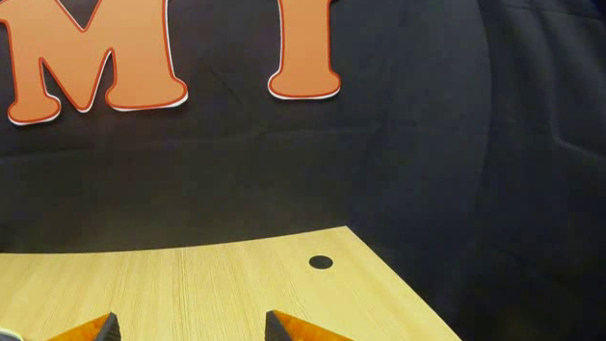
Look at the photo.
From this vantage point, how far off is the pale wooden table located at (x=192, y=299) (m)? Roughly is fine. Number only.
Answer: 0.51
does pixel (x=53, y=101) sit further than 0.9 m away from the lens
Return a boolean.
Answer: False
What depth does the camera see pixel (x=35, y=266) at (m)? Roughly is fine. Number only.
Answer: 0.50
